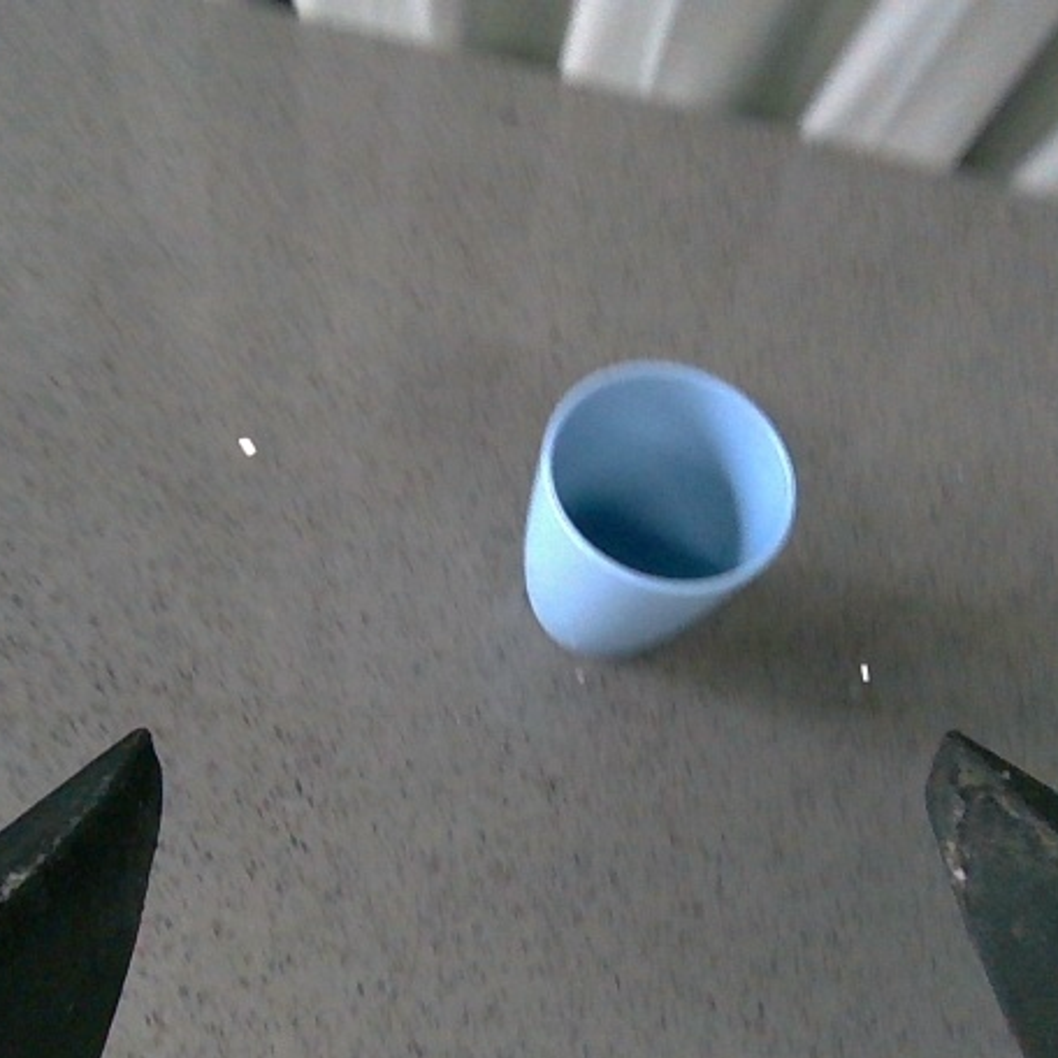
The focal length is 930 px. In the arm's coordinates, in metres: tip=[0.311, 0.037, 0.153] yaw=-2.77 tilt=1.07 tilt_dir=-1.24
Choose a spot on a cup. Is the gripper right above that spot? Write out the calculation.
Cup: pixel (667, 488)
Going straight down, the gripper lands at: (409, 1007)
Error right in the picture: about 0.085 m
Error up in the picture: about 0.166 m
Picture right, in the arm's axes = (cos(yaw), sin(yaw)) = (cos(-2.77), sin(-2.77)) = (-0.932, -0.363)
Picture up, in the arm's axes = (-sin(yaw), cos(yaw)) = (0.363, -0.932)
Move = error right * picture right + error up * picture up = 0.085 * (-0.932, -0.363) + 0.166 * (0.363, -0.932) = (-0.019, -0.186) m
Goal = tip + move = (0.311, 0.037) + (-0.019, -0.186) = (0.292, -0.149) m
Distance to move = sqrt((-0.019)^2 + (-0.186)^2) = 0.187 m
Lined up (within 0.02 m)? 0.187 >= 0.02, so no
